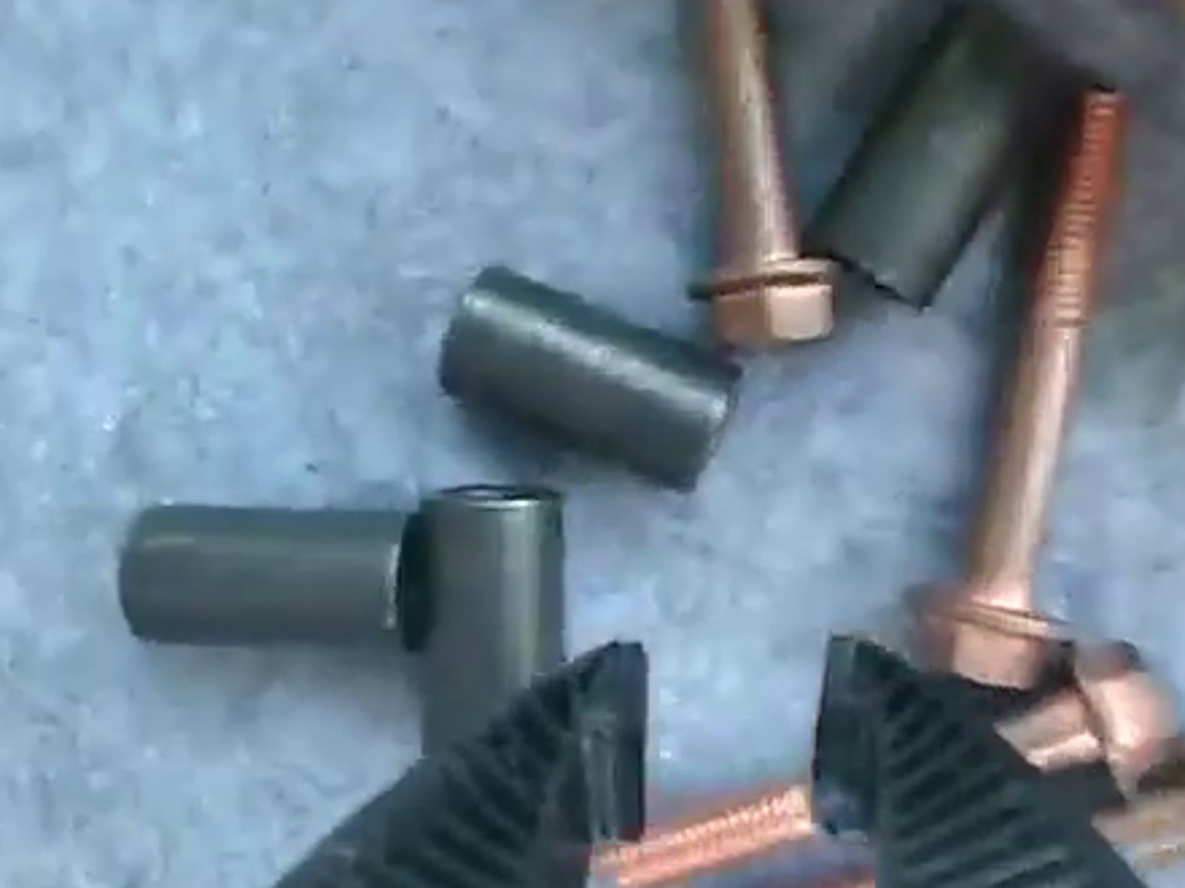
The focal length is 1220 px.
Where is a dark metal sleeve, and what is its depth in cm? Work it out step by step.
Pixel: (623, 391)
Endpoints: (453, 323), (721, 431)
Apparent span = √((721 - 453)² + (431 - 323)²) = 289 px
Physical span ≈ 3.4 cm
Depth = focal length × physical span / apparent span = 1220 × 3.4 / 289 = 14.4 cm
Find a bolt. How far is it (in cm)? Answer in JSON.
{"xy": [984, 631], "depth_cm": 14.8}
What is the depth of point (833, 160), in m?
0.16
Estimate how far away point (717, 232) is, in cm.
16.1
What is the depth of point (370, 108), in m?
0.17
